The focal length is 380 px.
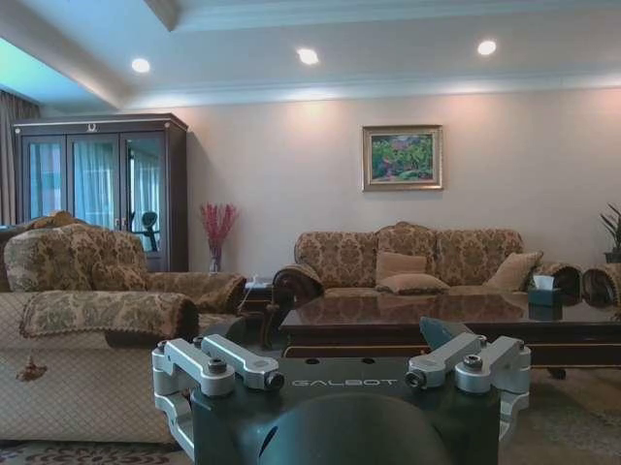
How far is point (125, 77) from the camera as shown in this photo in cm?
376.7

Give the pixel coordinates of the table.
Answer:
[466, 314]

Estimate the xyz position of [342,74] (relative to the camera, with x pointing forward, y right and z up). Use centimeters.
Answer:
(379.6, 30.2, 163.8)

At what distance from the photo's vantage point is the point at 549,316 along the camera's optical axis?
5.693 feet

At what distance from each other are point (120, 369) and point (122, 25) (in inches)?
101.49

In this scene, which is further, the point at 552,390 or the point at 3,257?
the point at 552,390

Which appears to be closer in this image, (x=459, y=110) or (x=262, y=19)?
(x=262, y=19)

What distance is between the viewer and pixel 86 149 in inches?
142.31

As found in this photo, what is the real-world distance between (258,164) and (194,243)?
1.05 metres

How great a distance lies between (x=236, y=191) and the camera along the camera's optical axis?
3915 mm

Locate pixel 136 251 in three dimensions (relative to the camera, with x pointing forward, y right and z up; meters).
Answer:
(2.432, -1.121, -0.086)

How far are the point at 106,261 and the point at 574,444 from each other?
239.4 centimetres

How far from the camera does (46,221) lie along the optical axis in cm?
193.0

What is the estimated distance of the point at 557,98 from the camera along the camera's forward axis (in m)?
3.72

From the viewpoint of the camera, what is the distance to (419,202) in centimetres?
379.6

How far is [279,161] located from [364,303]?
212.3 centimetres

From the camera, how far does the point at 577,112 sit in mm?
3704

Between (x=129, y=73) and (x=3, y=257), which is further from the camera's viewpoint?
(x=129, y=73)
